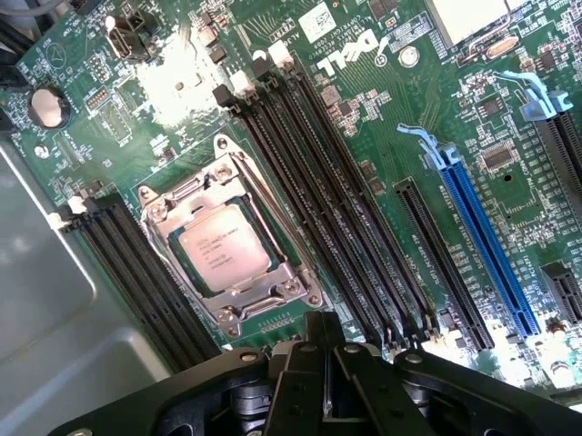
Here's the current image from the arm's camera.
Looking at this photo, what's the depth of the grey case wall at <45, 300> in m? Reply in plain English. In camera coordinates, the grey case wall at <45, 300> has a depth of 0.191 m.
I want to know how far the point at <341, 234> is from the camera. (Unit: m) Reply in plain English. Relative to the camera, the point at <341, 234> sits at a depth of 0.173 m.
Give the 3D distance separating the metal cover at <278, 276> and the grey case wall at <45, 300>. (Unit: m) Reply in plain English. Measured point to point, the metal cover at <278, 276> and the grey case wall at <45, 300> are 0.127 m apart.
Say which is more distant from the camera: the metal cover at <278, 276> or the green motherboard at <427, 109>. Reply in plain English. In this photo, of the metal cover at <278, 276> and the green motherboard at <427, 109>, the more distant one is the metal cover.
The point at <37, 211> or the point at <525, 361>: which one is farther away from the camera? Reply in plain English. Of the point at <37, 211> and the point at <525, 361>, the one with the larger depth is the point at <37, 211>.
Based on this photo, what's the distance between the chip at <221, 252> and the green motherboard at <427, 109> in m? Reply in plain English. distance from the chip at <221, 252> to the green motherboard at <427, 109> is roughly 0.119 m
